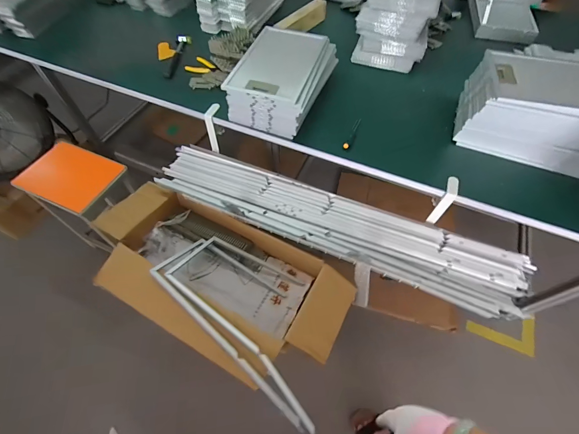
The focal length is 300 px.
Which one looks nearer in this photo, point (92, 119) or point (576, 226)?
point (576, 226)

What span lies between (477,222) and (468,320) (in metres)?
0.602

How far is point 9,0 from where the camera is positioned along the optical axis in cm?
108.4

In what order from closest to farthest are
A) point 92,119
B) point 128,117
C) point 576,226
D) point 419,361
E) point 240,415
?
point 576,226 < point 240,415 < point 419,361 < point 92,119 < point 128,117

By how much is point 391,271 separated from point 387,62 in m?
0.708

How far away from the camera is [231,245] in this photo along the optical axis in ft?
3.157

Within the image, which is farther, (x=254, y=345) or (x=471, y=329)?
(x=471, y=329)

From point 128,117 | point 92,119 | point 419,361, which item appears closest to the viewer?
point 419,361

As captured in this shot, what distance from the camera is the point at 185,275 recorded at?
949 millimetres

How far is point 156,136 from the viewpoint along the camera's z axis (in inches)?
75.45

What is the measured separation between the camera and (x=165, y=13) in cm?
122.7

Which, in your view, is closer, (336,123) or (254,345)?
(254,345)

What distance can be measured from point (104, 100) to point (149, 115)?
273 millimetres

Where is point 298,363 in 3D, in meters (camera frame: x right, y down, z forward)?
(0.031, 0.501, 1.008)

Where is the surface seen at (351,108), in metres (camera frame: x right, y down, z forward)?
(0.225, -0.394, 1.071)

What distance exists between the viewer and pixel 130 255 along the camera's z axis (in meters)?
0.895

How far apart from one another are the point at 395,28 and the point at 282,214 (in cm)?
67.9

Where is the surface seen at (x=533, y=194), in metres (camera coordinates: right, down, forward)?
(0.651, -0.060, 0.788)

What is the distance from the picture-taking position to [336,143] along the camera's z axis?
0.821 metres

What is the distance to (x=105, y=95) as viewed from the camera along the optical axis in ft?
5.388

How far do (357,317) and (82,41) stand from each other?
1661mm

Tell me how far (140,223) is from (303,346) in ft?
2.048

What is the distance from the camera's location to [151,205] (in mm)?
986
